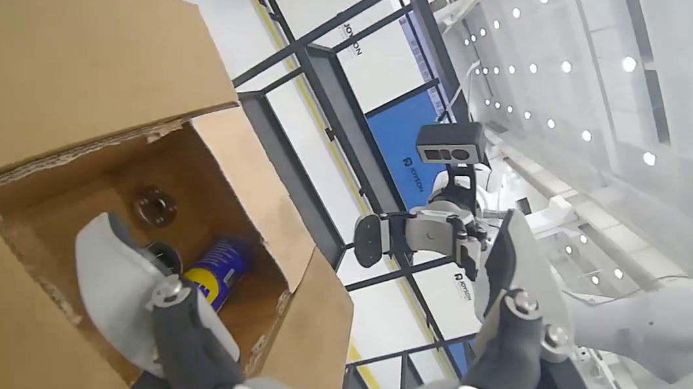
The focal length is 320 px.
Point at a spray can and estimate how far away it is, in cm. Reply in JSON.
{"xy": [218, 272], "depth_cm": 40.4}
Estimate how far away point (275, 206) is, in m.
0.405
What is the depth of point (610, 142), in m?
4.626
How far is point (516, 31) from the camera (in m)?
5.382
